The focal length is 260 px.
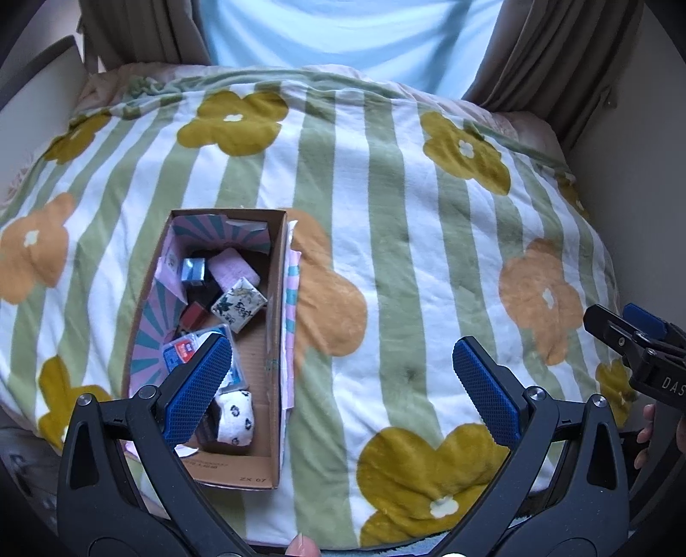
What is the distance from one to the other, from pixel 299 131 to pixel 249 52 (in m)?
0.650

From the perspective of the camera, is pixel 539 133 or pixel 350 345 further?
pixel 539 133

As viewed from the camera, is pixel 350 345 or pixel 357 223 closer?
pixel 350 345

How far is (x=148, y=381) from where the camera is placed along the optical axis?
22.1 cm

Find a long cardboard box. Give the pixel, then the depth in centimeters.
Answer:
(275, 326), 25.3 centimeters

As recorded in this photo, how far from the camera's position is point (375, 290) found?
40.8cm

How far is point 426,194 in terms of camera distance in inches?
19.16

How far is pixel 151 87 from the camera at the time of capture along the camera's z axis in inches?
20.88

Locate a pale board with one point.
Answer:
[39, 99]

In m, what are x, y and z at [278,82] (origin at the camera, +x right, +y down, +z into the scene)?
(-0.161, -0.452, 0.538)

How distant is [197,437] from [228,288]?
0.670 ft

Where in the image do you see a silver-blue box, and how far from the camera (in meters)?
(193,270), 0.324 meters

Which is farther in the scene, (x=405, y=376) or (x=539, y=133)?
(x=539, y=133)

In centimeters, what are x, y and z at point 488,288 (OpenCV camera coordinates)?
(27.6, 5.0, 44.7)

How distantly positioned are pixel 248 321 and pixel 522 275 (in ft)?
1.728

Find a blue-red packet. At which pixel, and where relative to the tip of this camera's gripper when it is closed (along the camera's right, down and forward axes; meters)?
[182,351], offset (-0.185, 0.069, 0.121)

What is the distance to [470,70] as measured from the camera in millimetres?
733

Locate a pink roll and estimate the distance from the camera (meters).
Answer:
[234, 268], 0.338 meters

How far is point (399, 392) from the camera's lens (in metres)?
0.338

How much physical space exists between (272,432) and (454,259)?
40.5cm

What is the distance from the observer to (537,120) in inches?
27.28

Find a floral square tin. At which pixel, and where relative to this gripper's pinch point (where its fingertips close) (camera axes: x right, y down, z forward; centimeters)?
(239, 303), offset (-13.2, 1.8, 18.5)

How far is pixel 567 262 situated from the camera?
1.566 feet
